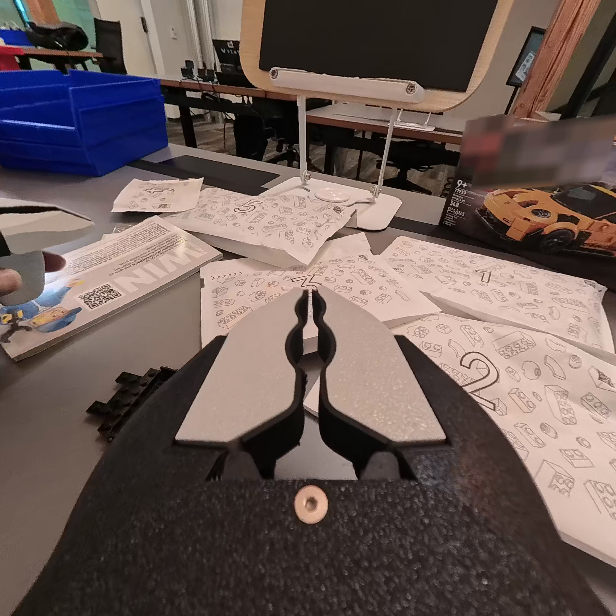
Between point (36, 371) and point (439, 147), how much farther out is the latter? Tell me briefly. Just about 55.1 in.
Range to point (289, 321)? Tell me briefly. Maybe 4.0 in.
Identify the one closer to the camera: point (493, 29) or point (194, 188). Tell me briefly. Point (493, 29), I think.
